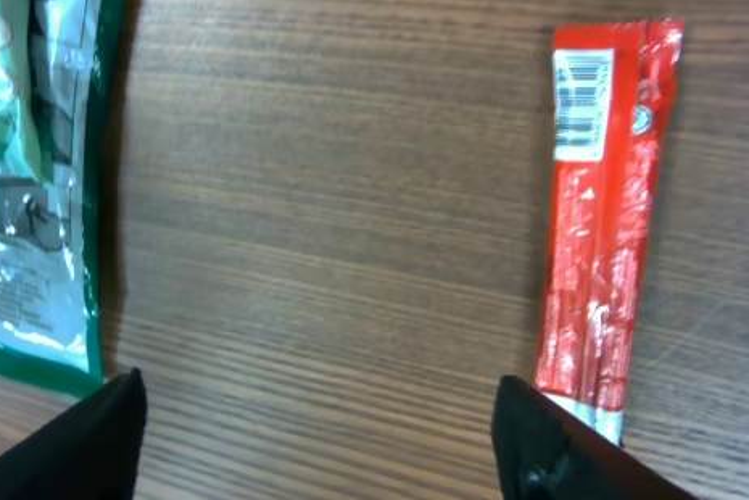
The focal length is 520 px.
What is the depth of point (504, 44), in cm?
16.5
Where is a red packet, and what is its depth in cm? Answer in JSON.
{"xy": [616, 58], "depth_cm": 15.0}
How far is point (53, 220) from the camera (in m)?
0.22
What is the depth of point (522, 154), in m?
0.17
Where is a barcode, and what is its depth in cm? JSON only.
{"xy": [583, 66], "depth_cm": 15.3}
